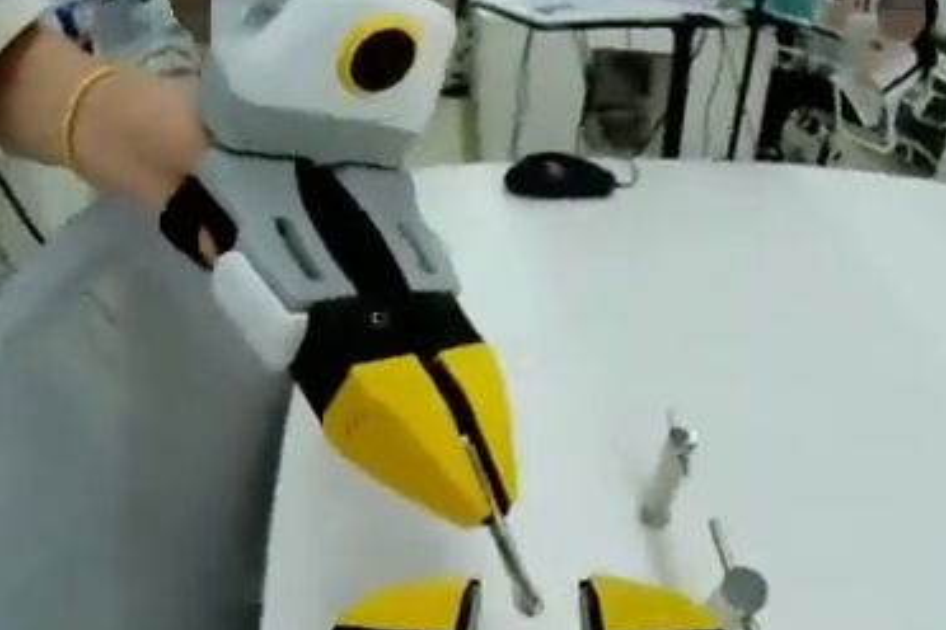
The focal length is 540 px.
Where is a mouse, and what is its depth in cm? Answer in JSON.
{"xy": [550, 174], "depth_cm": 50.6}
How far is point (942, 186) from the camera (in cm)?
64.3
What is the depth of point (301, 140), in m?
0.152
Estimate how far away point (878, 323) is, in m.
0.375
